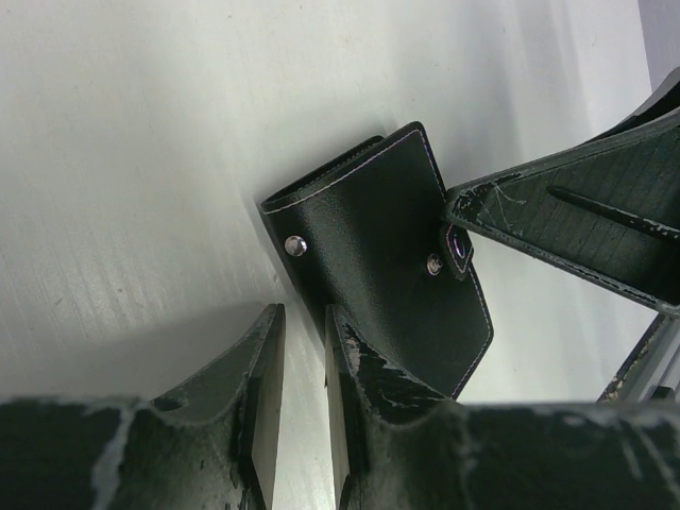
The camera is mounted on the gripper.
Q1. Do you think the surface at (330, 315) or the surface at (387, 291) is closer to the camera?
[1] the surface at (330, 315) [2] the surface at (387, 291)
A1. [1]

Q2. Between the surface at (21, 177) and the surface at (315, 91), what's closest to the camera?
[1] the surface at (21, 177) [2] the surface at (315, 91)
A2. [1]

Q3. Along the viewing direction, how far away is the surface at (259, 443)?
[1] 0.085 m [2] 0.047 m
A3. [1]

